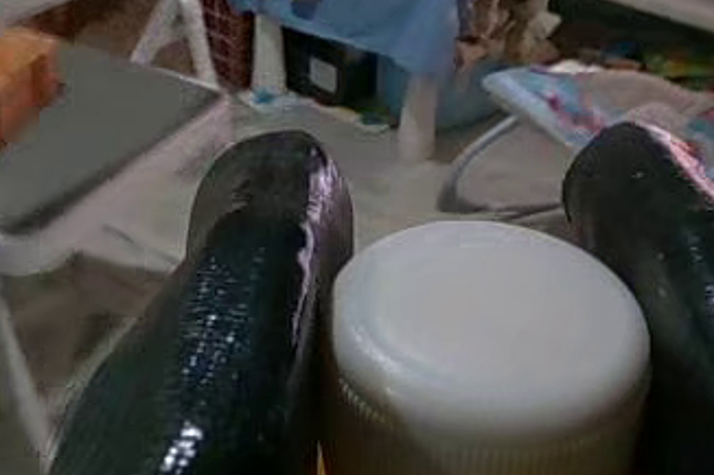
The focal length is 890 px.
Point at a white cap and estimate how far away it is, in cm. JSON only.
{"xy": [489, 349], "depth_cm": 7.0}
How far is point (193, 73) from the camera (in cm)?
112.6
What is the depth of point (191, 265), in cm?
7.0
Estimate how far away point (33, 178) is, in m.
0.881
